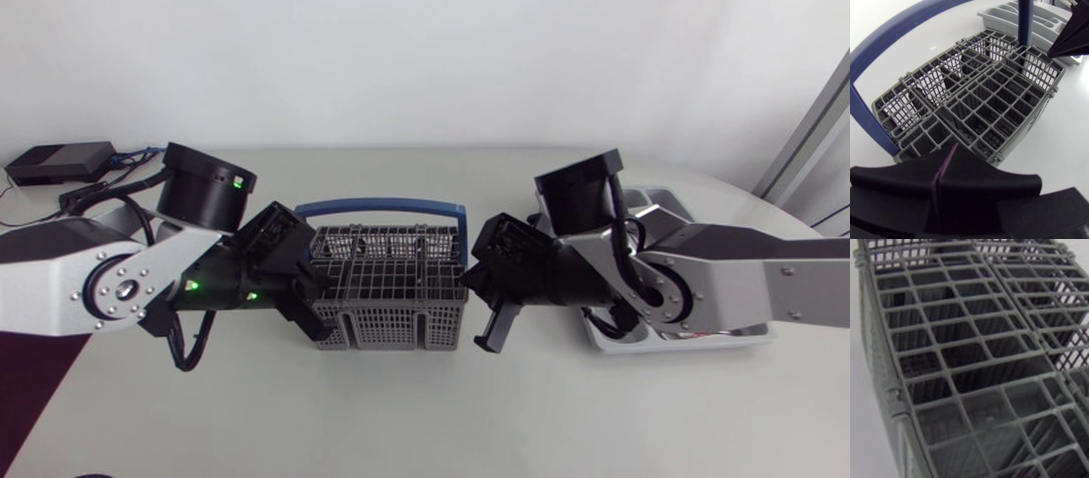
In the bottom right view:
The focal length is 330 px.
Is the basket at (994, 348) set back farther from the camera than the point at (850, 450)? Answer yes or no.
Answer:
no
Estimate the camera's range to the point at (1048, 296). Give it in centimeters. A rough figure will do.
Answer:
20 centimeters
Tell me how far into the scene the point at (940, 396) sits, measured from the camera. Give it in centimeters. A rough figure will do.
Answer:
15 centimeters
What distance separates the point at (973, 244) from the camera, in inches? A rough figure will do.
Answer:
8 inches
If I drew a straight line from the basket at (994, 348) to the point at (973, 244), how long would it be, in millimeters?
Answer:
84 millimeters
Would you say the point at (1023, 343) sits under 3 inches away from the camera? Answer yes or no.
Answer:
no
